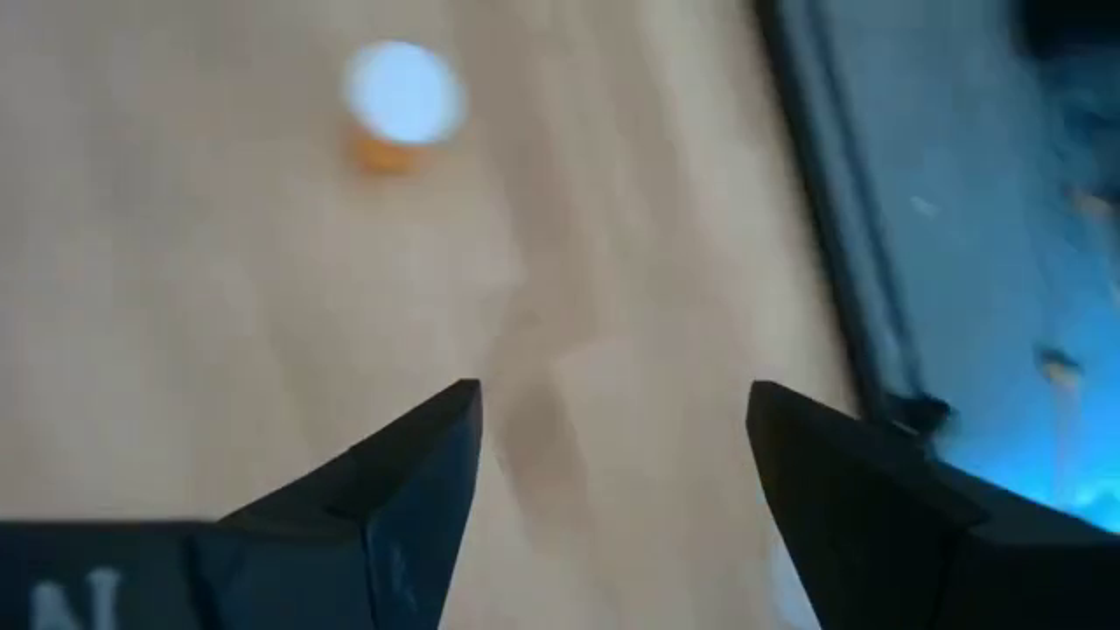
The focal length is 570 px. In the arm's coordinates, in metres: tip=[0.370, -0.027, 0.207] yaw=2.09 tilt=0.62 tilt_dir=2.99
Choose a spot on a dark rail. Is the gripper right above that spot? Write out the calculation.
Dark rail: pixel (823, 216)
Spot straight below the gripper: (412, 387)
Offset right in the image ≈ 0.316 m
Offset up in the image ≈ 0.134 m
Image right, in the arm's axes = (cos(yaw), sin(yaw)) = (cos(2.09), sin(2.09)) = (-0.496, 0.868)
Image up, in the arm's axes = (-sin(yaw), cos(yaw)) = (-0.868, -0.496)
Move = offset right × image right + offset up × image up = 0.316 × (-0.496, 0.868) + 0.134 × (-0.868, -0.496) = (-0.273, 0.208) m
Target = tip + move = (0.370, -0.027) + (-0.273, 0.208) = (0.097, 0.181) m
Length of the move = √((-0.273)² + 0.208²) = 0.343 m
Lined up (within 0.02 m)? 0.343 ≥ 0.02, so no
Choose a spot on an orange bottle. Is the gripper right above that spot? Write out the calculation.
Orange bottle: pixel (401, 105)
Spot straight below the gripper: (412, 387)
Offset right in the image ≈ -0.021 m
Offset up in the image ≈ 0.127 m
Image right, in the arm's axes = (cos(yaw), sin(yaw)) = (cos(2.09), sin(2.09)) = (-0.496, 0.868)
Image up, in the arm's axes = (-sin(yaw), cos(yaw)) = (-0.868, -0.496)
Move = offset right × image right + offset up × image up = -0.021 × (-0.496, 0.868) + 0.127 × (-0.868, -0.496) = (-0.100, -0.081) m
Target = tip + move = (0.370, -0.027) + (-0.100, -0.081) = (0.270, -0.108) m
Length of the move = √((-0.100)² + (-0.081)²) = 0.129 m
Lined up (within 0.02 m)? 0.129 ≥ 0.02, so no
